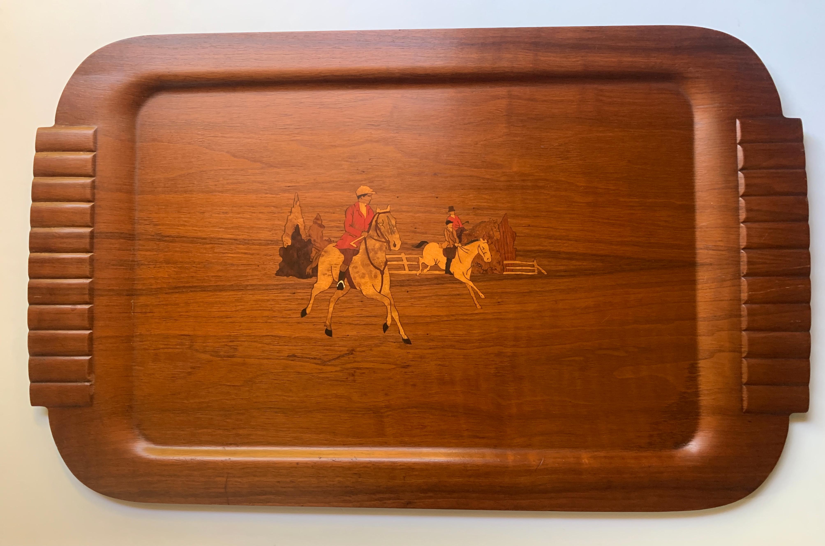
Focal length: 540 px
Measure longest side of the wooden serving tray @ (462, 390). Round it. Reply in plain English. The true length of the wooden serving tray @ (462, 390), not its pixel size, is 20 inches.
